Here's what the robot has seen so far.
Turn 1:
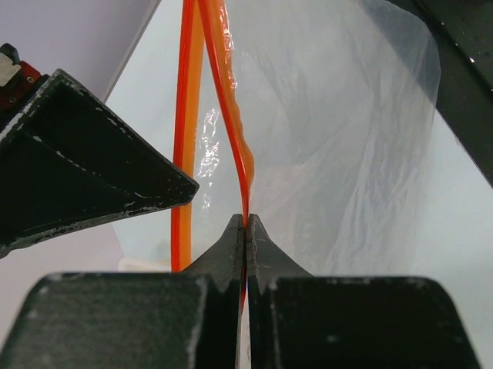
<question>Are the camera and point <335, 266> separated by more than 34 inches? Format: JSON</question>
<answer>{"result": false}</answer>
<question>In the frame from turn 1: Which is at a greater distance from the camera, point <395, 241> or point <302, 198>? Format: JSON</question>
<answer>{"result": "point <302, 198>"}</answer>
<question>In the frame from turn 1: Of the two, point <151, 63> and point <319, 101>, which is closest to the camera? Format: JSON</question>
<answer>{"result": "point <319, 101>"}</answer>
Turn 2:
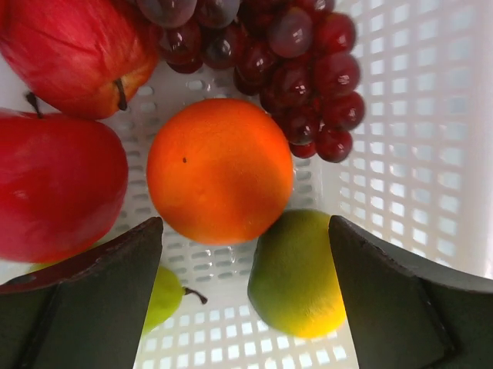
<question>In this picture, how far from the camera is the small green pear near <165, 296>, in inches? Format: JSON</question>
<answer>{"result_in": 7.2}</answer>
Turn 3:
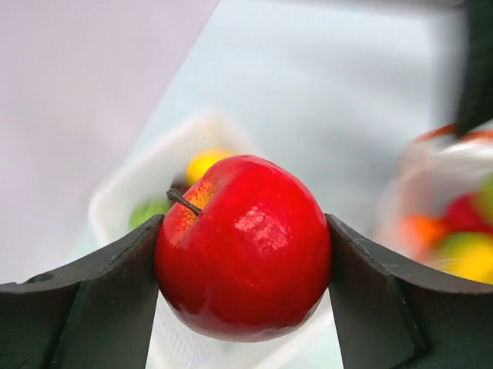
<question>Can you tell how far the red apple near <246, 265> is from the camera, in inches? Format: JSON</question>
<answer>{"result_in": 3.9}</answer>
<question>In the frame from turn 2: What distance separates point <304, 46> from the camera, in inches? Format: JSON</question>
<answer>{"result_in": 5.1}</answer>
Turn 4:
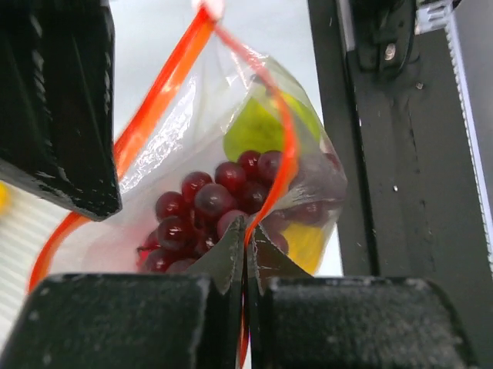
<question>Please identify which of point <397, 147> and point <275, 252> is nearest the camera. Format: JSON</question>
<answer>{"result": "point <275, 252>"}</answer>
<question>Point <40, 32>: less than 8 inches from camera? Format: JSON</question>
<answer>{"result": true}</answer>
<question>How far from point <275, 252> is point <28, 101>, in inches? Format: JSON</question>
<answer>{"result_in": 3.6}</answer>
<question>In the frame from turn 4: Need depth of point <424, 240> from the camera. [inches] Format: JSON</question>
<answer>{"result_in": 13.7}</answer>
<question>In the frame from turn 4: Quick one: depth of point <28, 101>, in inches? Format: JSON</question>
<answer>{"result_in": 3.7}</answer>
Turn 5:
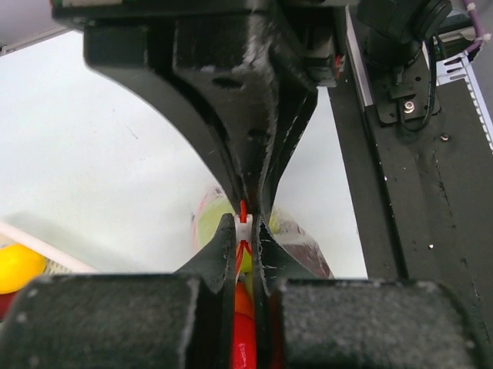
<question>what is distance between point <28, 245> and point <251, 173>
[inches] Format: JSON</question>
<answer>{"result_in": 14.3}</answer>
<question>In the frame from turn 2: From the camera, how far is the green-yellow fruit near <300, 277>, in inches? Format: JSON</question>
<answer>{"result_in": 5.8}</answer>
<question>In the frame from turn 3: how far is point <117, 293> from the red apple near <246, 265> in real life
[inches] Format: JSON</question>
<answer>{"result_in": 1.6}</answer>
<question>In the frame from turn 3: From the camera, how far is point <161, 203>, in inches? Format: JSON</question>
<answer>{"result_in": 20.5}</answer>
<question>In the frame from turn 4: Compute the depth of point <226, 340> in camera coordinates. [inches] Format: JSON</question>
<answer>{"result_in": 2.4}</answer>
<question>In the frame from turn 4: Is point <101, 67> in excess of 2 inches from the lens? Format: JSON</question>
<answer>{"result": true}</answer>
